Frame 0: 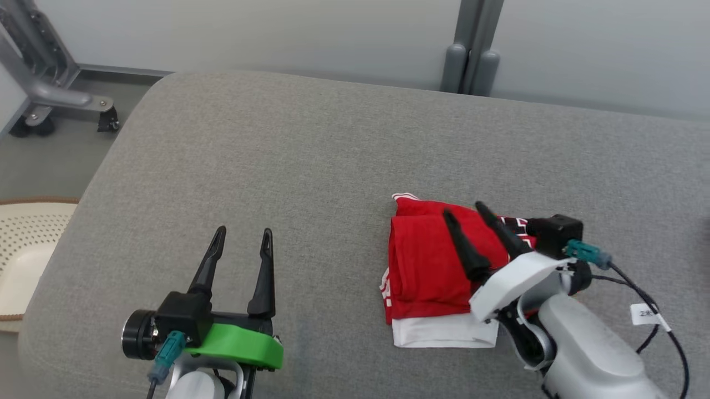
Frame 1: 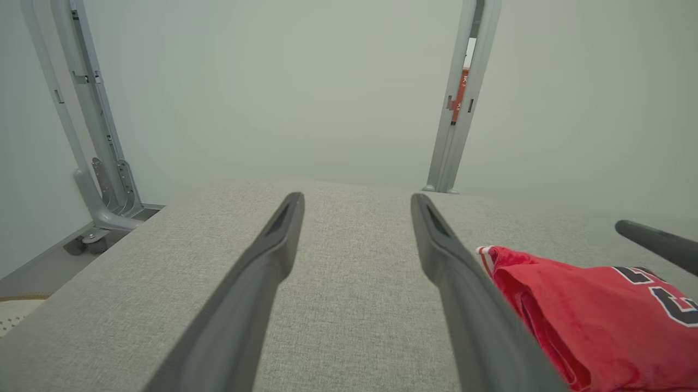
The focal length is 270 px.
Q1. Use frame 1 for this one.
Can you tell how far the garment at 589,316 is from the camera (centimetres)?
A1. Its depth is about 21.2 cm.

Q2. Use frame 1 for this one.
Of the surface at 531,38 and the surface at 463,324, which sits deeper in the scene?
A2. It's the surface at 531,38.

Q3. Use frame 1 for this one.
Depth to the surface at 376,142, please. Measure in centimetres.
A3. Roughly 77.6 cm from the viewpoint.

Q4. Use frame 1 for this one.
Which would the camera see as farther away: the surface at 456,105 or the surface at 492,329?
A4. The surface at 456,105 sits farther back.

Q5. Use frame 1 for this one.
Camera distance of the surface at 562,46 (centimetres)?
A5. It's about 61.6 cm away.

